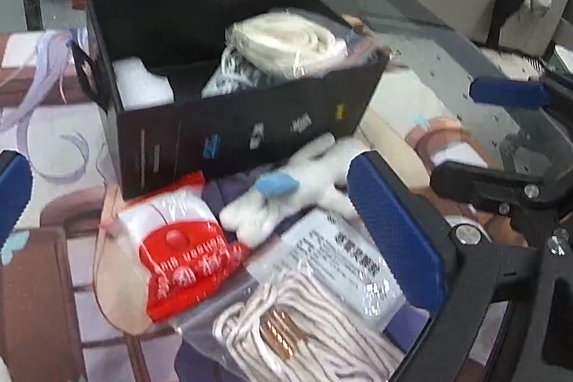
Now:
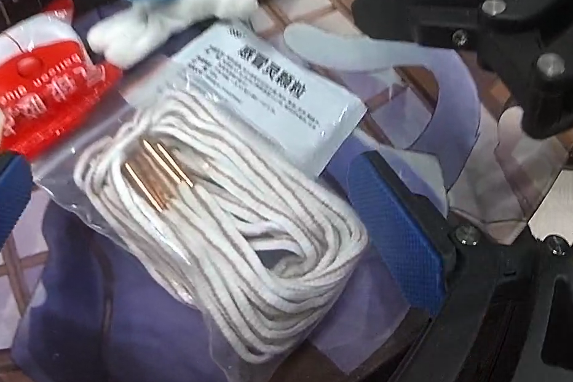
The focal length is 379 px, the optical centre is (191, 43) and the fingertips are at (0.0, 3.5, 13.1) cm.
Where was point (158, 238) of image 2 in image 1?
[283, 378]
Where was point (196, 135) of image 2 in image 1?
[309, 307]
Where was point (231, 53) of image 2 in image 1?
[329, 238]
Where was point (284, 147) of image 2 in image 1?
[363, 314]
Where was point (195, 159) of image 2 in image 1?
[306, 323]
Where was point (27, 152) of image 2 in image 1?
[175, 311]
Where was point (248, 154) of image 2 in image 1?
[345, 322]
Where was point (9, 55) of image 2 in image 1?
[156, 225]
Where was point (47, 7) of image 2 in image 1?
[182, 180]
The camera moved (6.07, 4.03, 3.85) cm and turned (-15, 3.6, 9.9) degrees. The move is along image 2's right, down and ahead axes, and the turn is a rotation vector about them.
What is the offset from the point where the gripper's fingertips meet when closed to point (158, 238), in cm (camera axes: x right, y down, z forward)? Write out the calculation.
Match in image 1: (283, 378)
Lens distortion: too large to triangulate
Depth by eye ≈ 10.2 cm
Right of the camera ≈ -1.0 cm
Down from the camera ≈ 5.8 cm
Offset = (right, down, depth) - fingertips = (-1.0, 5.8, 10.2) - (0.0, 3.5, 13.1) = (-1.0, 2.3, -2.9) cm
Between the fingers? maybe
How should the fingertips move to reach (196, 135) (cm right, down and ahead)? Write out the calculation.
Match in image 1: (309, 307)
Lens distortion: too large to triangulate
Depth by eye ≈ 13.1 cm
Right of the camera = (x - centre x) × depth / focal length = (196 - 191) × 13.1 / 379 = 0.2 cm
Down from the camera = (y - centre y) × depth / focal length = (135 - 43) × 13.1 / 379 = 3.2 cm
Offset = (right, down, depth) - fingertips = (0.2, 3.2, 13.1) - (0.0, 3.5, 13.1) = (0.2, -0.3, 0.0) cm
Between the fingers? yes
